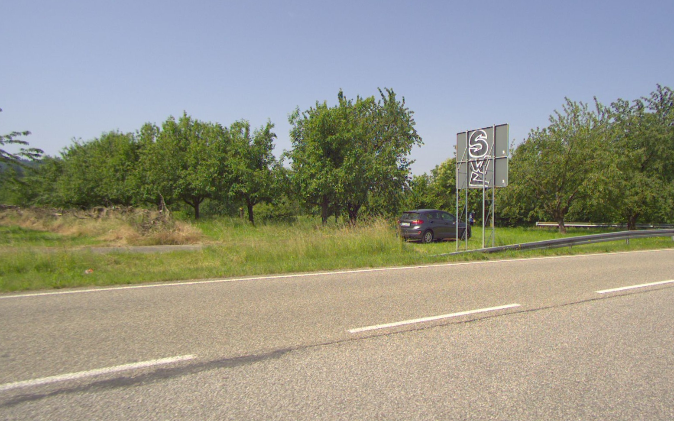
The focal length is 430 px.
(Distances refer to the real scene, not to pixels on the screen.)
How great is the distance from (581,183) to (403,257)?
1856 centimetres

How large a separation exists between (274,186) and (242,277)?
511 inches

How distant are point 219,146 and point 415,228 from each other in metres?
12.3

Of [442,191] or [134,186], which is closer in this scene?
[134,186]

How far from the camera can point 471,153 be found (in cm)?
1606

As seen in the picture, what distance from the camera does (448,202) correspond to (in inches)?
2478

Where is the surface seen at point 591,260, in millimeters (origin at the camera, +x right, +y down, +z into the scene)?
(7022, 1334, 11622)

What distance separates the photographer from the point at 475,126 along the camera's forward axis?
15.9 m

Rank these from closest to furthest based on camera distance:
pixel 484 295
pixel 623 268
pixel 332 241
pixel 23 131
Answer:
pixel 484 295 → pixel 623 268 → pixel 332 241 → pixel 23 131

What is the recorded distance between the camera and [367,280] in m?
8.23

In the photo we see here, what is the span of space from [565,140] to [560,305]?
21.8 metres

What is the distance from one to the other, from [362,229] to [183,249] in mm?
5535

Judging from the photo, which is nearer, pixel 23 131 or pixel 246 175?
pixel 23 131

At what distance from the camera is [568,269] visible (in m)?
9.97

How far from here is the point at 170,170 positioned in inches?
1107

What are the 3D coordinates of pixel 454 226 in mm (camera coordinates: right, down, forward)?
(4475, 573, 16154)

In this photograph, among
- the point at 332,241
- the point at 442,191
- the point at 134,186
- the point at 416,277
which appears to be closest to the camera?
the point at 416,277

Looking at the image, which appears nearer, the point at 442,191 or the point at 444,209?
the point at 444,209

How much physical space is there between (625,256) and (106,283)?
1390 centimetres

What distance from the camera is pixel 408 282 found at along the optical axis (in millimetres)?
8035

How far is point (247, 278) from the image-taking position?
26.4 feet

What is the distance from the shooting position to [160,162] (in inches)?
1078

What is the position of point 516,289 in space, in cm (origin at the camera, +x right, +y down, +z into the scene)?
(316, 134, 747)
